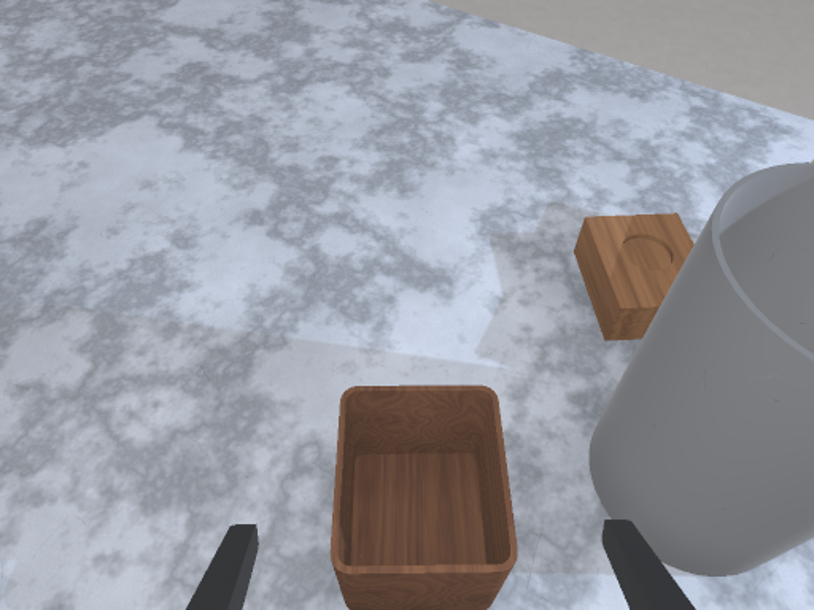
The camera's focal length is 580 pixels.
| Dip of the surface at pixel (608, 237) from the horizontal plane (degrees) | 0 |
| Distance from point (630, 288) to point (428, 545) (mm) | 160 |
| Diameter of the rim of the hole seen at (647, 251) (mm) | 27 |
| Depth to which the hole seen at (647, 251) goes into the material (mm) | 3 |
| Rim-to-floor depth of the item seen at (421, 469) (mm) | 57 |
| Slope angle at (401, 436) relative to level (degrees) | 90 |
